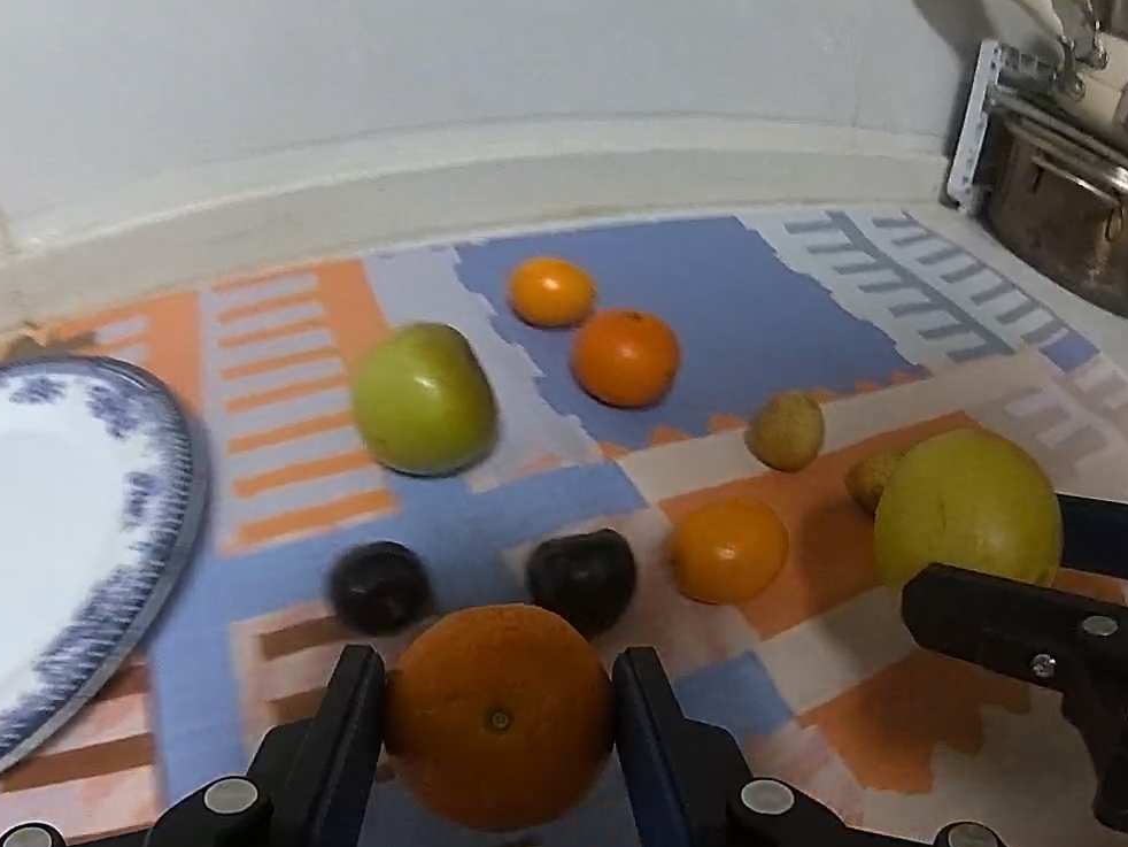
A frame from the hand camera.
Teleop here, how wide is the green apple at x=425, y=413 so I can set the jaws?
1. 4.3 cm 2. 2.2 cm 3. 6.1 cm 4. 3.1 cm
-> 1
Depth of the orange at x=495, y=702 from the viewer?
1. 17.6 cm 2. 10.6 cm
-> 2
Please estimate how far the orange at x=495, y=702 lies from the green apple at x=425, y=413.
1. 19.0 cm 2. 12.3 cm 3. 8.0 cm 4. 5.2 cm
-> 2
